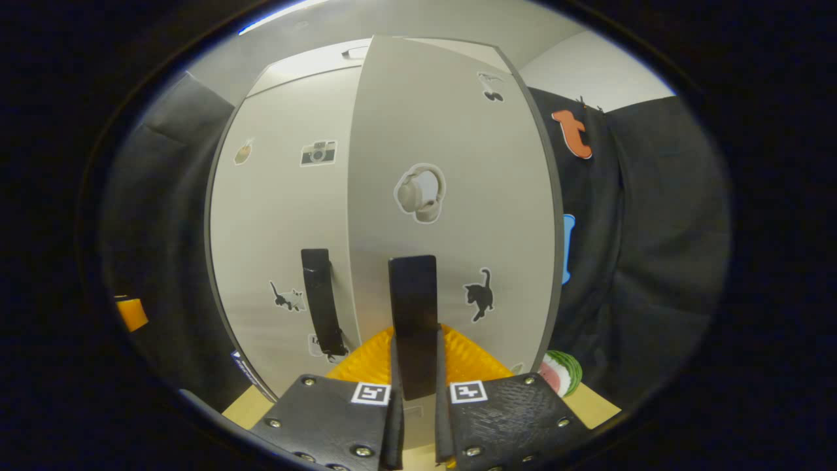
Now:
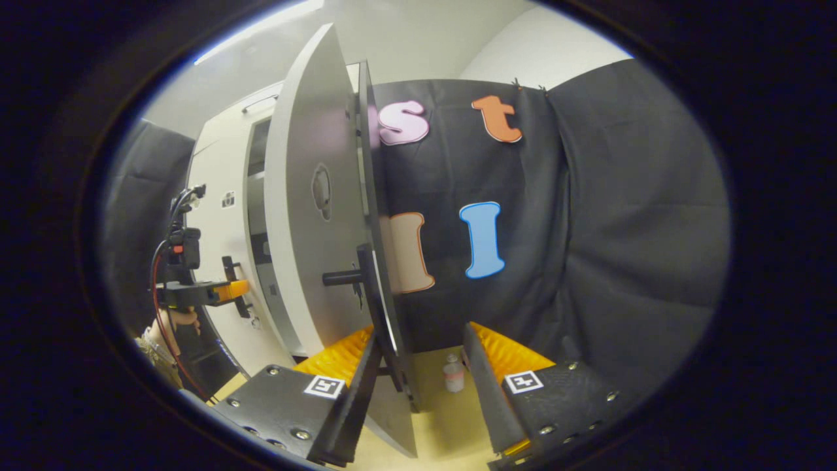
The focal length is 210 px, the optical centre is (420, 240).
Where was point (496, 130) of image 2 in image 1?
[573, 145]
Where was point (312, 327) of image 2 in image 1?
moved
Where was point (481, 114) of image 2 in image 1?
[560, 127]
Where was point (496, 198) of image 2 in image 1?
[572, 211]
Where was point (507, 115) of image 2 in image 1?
[580, 132]
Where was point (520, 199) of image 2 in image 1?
[589, 215]
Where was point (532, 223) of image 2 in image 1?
[596, 238]
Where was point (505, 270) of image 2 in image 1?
[570, 282]
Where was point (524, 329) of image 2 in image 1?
[571, 339]
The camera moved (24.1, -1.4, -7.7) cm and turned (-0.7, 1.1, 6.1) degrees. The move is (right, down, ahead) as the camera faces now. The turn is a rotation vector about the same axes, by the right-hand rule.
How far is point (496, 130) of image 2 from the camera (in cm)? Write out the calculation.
Same point in image 1: (573, 145)
Lens distortion: too large to triangulate
Depth ≈ 64.9 cm
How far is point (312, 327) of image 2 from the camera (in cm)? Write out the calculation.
Same point in image 1: it moved, so can't triangulate
Depth ≈ 9.2 cm
